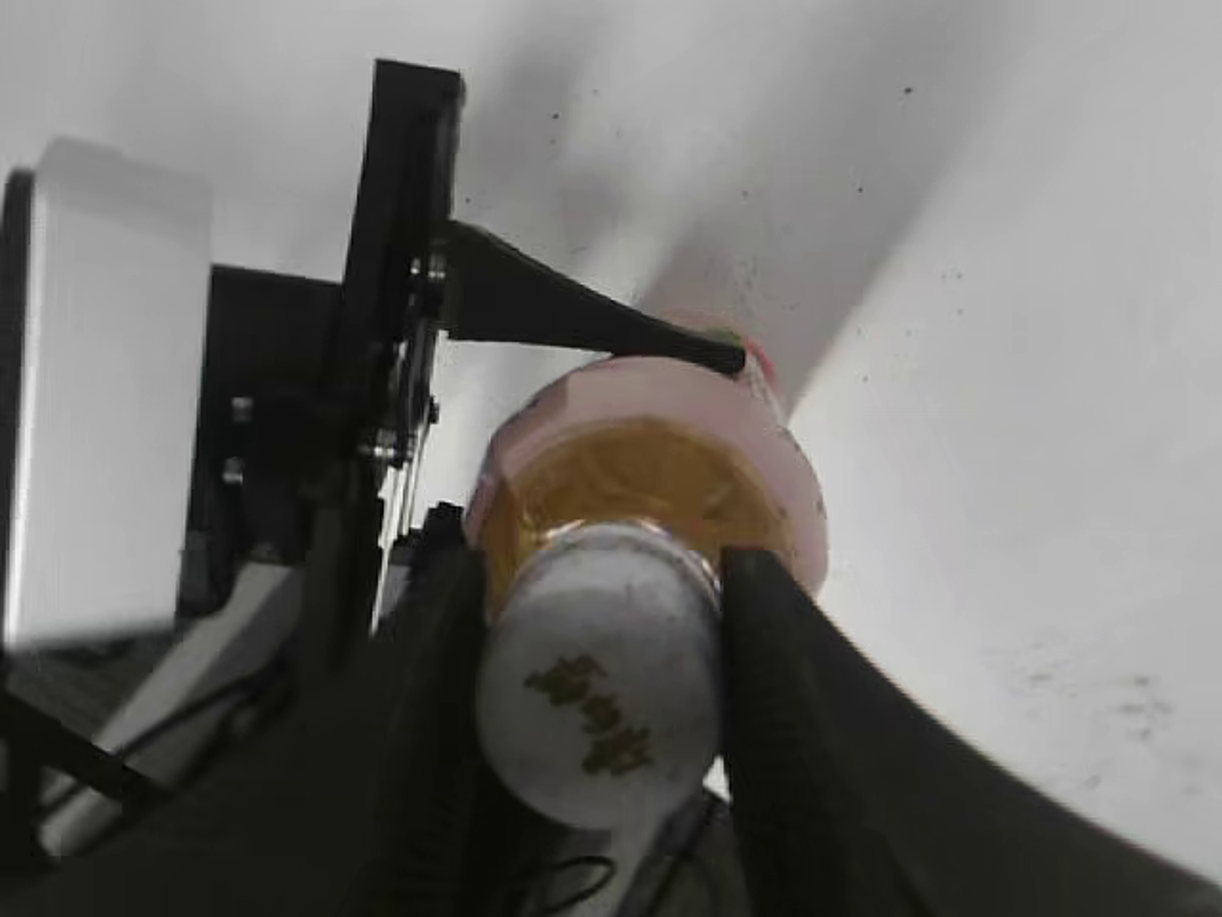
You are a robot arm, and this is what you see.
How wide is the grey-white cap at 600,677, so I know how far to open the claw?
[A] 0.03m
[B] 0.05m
[A]
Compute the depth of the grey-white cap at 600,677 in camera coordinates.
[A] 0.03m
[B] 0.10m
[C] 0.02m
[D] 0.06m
[B]
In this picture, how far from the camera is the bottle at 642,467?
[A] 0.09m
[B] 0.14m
[B]
